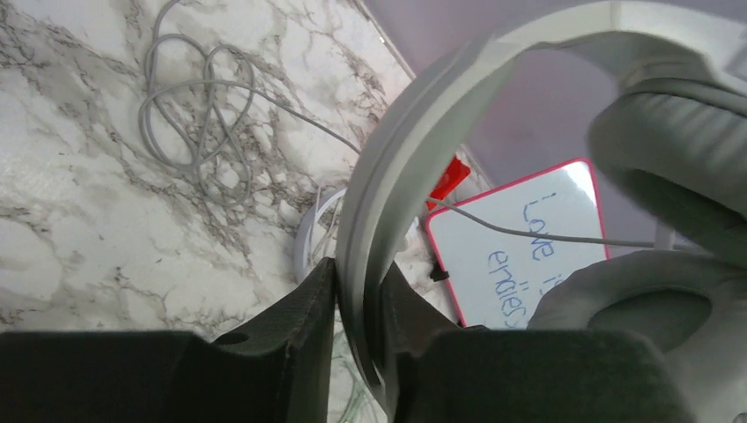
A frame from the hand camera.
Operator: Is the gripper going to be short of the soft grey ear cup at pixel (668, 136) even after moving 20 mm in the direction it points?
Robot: No
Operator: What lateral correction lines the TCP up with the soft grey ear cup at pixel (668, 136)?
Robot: Right by 3.8 in
